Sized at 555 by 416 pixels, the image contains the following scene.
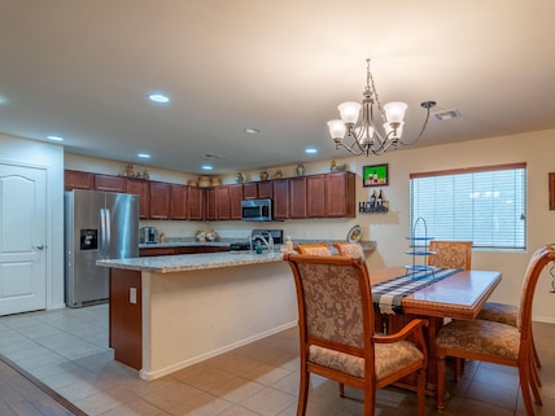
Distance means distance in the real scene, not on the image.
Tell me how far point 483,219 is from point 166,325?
156 inches

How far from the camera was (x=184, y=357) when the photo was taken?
2889mm

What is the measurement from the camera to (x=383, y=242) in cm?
501

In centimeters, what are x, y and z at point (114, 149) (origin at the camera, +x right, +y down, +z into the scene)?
(-233, -83, 543)

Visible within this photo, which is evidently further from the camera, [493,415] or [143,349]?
[143,349]

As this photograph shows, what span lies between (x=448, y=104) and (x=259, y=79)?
1.78m

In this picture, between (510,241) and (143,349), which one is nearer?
(143,349)

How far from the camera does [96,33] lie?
2.32 metres

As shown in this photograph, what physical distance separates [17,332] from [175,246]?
2572mm

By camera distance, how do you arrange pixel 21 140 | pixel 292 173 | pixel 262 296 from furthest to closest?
pixel 292 173, pixel 21 140, pixel 262 296

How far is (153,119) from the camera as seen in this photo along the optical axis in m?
3.93

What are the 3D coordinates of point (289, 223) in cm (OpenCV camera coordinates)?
(28, 31, 630)

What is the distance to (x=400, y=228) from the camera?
191 inches

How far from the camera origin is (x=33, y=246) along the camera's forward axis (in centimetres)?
508

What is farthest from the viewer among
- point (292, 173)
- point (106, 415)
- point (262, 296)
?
point (292, 173)

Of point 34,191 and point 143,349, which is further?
point 34,191

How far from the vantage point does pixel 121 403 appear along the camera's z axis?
2.30m

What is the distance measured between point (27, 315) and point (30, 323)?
50cm

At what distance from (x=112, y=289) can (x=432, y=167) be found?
414cm

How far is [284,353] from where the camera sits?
120 inches

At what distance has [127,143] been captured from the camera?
4.99 meters

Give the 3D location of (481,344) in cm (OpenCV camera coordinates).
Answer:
(122, 81, 179)

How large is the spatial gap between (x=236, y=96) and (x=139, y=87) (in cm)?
79
